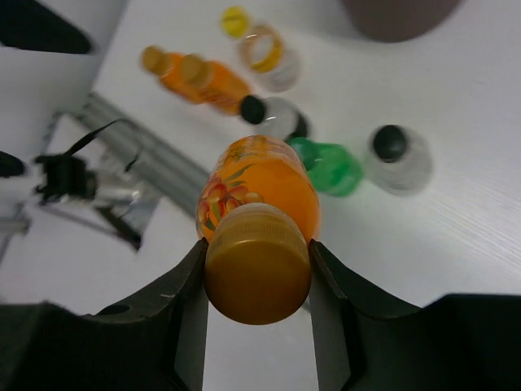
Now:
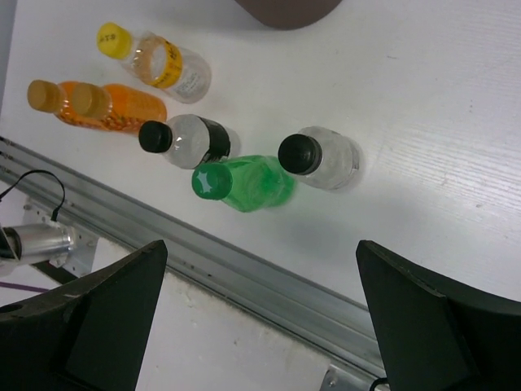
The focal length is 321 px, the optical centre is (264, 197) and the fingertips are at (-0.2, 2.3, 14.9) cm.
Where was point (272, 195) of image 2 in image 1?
[339, 184]
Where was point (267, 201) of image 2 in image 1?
[333, 189]
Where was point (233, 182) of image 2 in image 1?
[319, 160]
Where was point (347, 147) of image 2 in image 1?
[424, 151]
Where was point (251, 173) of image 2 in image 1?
[333, 156]
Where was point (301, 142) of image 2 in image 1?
[392, 133]
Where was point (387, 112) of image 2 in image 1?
[465, 132]
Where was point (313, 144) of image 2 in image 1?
[403, 136]
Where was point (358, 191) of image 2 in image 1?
[419, 198]
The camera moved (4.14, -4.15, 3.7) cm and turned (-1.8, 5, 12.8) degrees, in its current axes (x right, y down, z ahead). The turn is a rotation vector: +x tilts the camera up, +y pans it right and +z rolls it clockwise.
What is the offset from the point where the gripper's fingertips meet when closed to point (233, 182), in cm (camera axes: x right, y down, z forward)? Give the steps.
Same point in image 1: (319, 160)
Lens distortion: small
Without the rotation = (319, 160) rotated by (1.8, -5, -12.8) degrees = (280, 142)
Shift in x = 280 - 233 = 47 px
Pixels from centre = 280 - 264 = 16 px
Depth = (focal length * move right - pixels from centre * move ahead) / shift = (321 * 4.14 - 16 * 3.7) / 47 = (1328.94 - 59.2) / 47 = 1269.74 / 47 = 27.0 cm
Right of the camera = (x - centre x) * depth / focal length = (233 - 264) * 27.0 / 321 = -2.6 cm
Down from the camera = (y - centre y) * depth / focal length = (182 - 197) * 27.0 / 321 = -1.3 cm
From the fingertips = (right, down, depth) - fingertips = (-2.6, -1.3, 27.0) - (-0.2, 2.3, 14.9) = (-2.4, -3.6, 12.1) cm
Between the fingers? no
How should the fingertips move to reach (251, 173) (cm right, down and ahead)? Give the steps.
Same point in image 1: (333, 156)
Lens distortion: small
Without the rotation = (333, 156) rotated by (1.8, -5, -12.8) degrees = (293, 135)
Shift in x = 293 - 251 = 42 px
Pixels from centre = 293 - 264 = 29 px
Depth = (focal length * move right - pixels from centre * move ahead) / shift = (321 * 4.14 - 29 * 3.7) / 42 = (1328.94 - 107.3) / 42 = 1221.64 / 42 = 29.1 cm
Right of the camera = (x - centre x) * depth / focal length = (251 - 264) * 29.1 / 321 = -1.2 cm
Down from the camera = (y - centre y) * depth / focal length = (173 - 197) * 29.1 / 321 = -2.2 cm
From the fingertips = (right, down, depth) - fingertips = (-1.2, -2.2, 29.1) - (-0.2, 2.3, 14.9) = (-1.0, -4.5, 14.2) cm
Between the fingers? no
